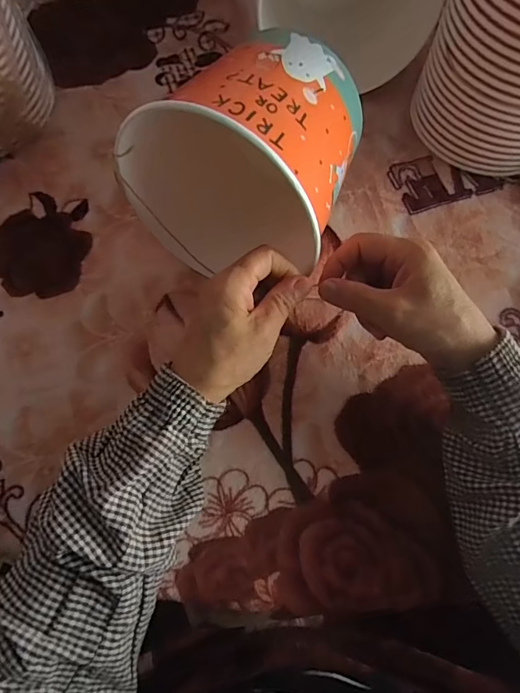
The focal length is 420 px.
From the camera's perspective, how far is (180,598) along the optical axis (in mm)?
306

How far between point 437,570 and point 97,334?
1.080 ft

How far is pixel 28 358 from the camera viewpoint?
1.181 feet

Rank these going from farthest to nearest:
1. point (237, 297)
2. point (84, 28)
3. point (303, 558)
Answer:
point (84, 28)
point (303, 558)
point (237, 297)

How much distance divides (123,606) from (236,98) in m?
0.313

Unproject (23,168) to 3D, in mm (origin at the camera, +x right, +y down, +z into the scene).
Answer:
(-239, -180, 427)

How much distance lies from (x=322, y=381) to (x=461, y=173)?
0.860 feet

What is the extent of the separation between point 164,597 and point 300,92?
14.18 inches

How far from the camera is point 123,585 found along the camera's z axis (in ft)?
0.833

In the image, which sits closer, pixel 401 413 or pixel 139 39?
pixel 401 413

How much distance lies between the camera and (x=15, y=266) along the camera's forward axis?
0.390 m

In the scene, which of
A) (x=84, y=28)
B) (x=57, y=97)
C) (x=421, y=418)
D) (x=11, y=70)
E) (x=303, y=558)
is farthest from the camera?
(x=84, y=28)

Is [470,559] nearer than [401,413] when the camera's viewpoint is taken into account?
Yes

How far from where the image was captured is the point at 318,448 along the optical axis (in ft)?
1.100

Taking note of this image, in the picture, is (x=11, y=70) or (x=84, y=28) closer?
(x=11, y=70)

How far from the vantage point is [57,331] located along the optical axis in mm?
369

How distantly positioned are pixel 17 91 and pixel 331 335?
14.52 inches

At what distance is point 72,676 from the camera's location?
0.252 meters

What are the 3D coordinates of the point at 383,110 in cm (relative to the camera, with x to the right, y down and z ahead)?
(13.2, -25.4, 45.4)

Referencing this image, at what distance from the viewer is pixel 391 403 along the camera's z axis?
0.344 meters

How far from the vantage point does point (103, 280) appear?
15.30 inches

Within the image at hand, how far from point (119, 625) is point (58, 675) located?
0.041m

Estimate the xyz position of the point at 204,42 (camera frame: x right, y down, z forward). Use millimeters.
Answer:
(-64, -351, 488)
